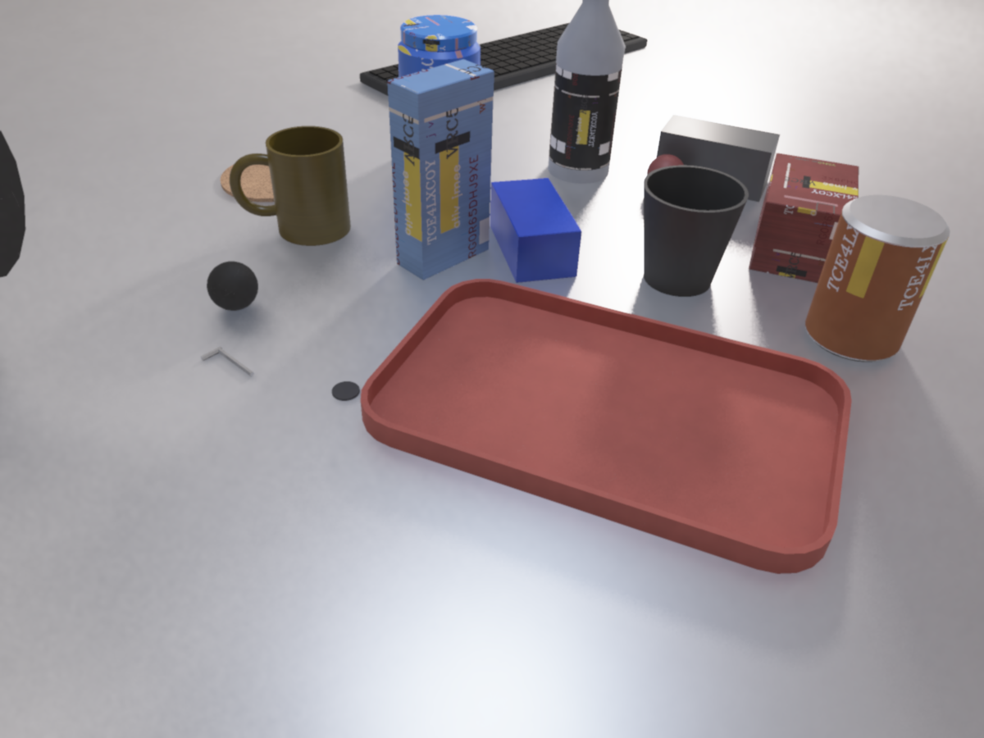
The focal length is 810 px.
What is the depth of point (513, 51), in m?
1.147
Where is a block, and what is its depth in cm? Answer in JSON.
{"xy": [722, 149], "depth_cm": 82.6}
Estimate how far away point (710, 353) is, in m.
0.628
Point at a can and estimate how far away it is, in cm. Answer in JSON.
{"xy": [875, 276], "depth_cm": 58.3}
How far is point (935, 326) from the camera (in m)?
0.672
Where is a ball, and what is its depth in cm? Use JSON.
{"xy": [232, 285], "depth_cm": 63.4}
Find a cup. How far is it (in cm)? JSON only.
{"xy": [685, 233], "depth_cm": 64.8}
